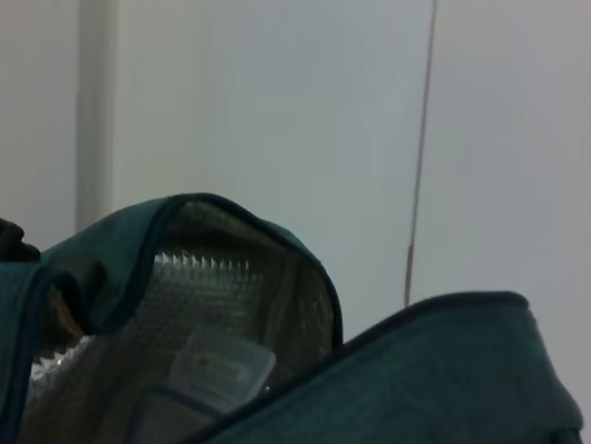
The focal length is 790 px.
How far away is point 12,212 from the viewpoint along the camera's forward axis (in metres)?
1.261

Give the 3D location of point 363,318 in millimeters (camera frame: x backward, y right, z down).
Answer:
(-649, 56, 79)

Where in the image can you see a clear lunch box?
(221, 367)

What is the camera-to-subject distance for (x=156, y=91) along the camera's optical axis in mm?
1008

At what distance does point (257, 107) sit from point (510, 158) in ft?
1.079

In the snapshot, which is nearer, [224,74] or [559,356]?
[559,356]

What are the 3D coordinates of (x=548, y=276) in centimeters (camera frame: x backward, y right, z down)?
(-49.5, 15.6, 3.4)

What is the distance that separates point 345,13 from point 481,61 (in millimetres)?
160

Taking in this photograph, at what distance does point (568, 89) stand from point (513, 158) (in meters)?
0.056

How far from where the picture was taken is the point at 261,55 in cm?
77.5

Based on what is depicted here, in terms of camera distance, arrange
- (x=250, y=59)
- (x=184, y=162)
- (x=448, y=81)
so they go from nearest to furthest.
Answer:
(x=448, y=81) → (x=250, y=59) → (x=184, y=162)

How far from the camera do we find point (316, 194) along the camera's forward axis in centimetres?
70.1

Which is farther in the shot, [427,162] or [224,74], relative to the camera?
[224,74]

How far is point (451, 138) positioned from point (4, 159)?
0.890m

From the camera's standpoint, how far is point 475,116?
54.2 cm

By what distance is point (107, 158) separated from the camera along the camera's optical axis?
1178 mm

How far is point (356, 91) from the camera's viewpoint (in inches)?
25.59

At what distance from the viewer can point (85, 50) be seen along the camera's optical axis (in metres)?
1.241
